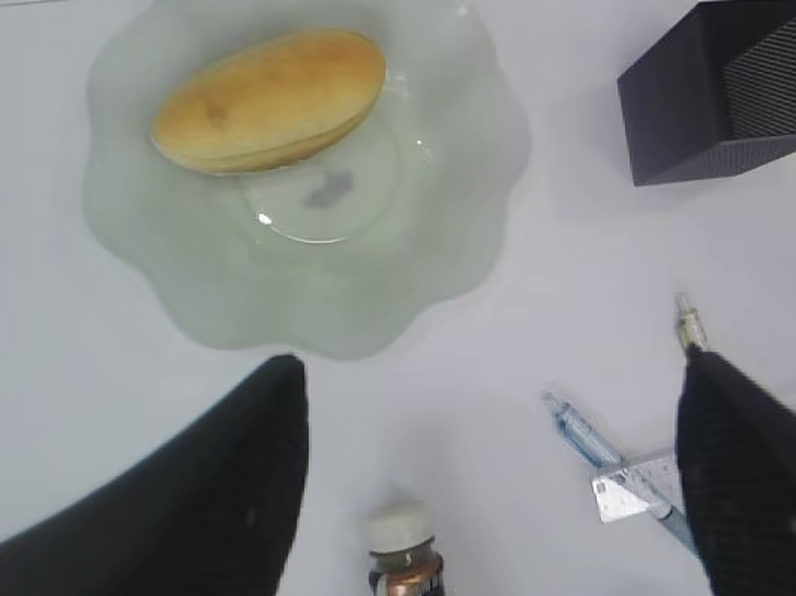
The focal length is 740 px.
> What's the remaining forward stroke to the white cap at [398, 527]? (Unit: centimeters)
Approx. 18.0 centimeters
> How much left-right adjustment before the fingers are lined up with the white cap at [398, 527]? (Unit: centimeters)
4.4 centimeters left
